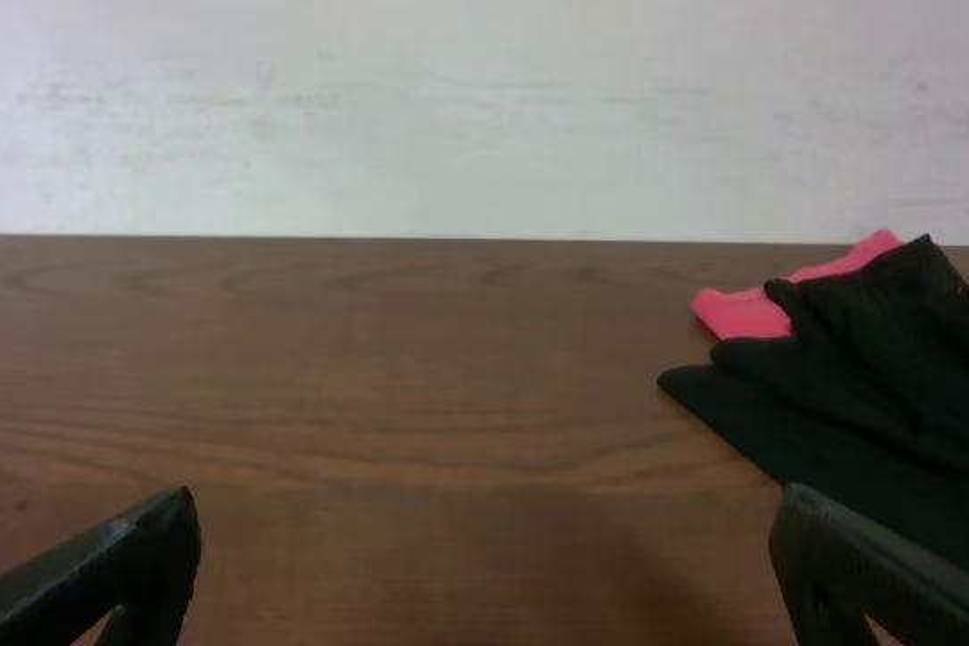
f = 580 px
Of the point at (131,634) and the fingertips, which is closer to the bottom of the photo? the point at (131,634)
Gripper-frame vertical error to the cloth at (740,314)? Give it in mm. down: 119mm
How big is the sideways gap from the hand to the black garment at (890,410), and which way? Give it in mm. right: 259mm
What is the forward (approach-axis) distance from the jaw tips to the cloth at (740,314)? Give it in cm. 35.6cm
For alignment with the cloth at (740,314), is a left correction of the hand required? no
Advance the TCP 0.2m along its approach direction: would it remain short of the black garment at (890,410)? yes
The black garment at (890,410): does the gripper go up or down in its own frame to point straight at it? down
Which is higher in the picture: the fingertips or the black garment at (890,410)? the black garment at (890,410)
